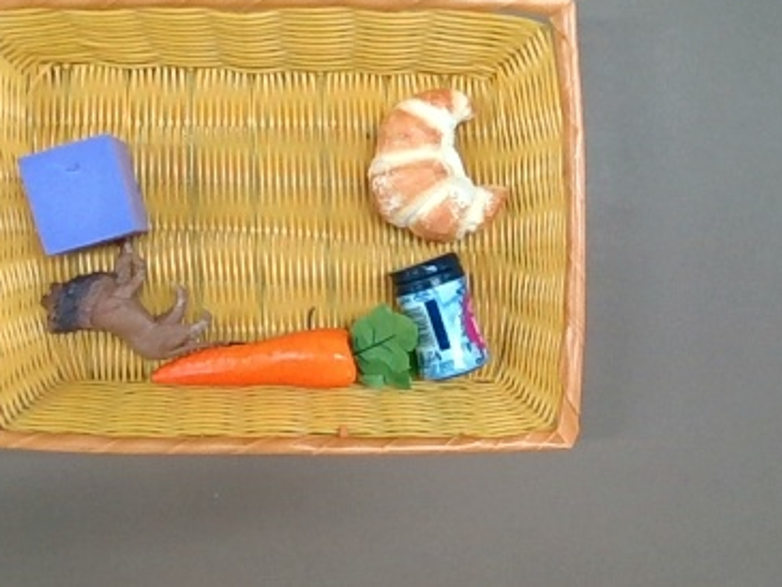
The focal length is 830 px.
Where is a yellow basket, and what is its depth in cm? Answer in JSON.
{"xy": [249, 97], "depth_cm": 55.4}
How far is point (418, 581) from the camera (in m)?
0.603
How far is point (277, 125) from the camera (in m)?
0.558
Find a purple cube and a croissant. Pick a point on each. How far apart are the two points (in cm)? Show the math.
Purple cube: pixel (82, 189), depth ≈ 50.4 cm
Croissant: pixel (425, 193), depth ≈ 53.1 cm
Difference in the image plane ≈ 21.1 cm
Depth difference = 53.1 - 50.4 = 2.7 cm
Total distance = sqrt(difference in the image plane^2 + depth difference^2) = sqrt(21.1^2 + 2.7^2) = 21.3 cm
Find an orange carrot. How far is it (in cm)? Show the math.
Location: (311, 358)
Opposite edges: (176, 357), (352, 357)
Size in the image = 352 - 176 = 176 px
Physical size ≈ 12.0 cm
Distance from the camera = focal length * physical size / size in the image = 830 * 12.0 / 176 = 56.6 cm
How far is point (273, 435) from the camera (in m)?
0.537
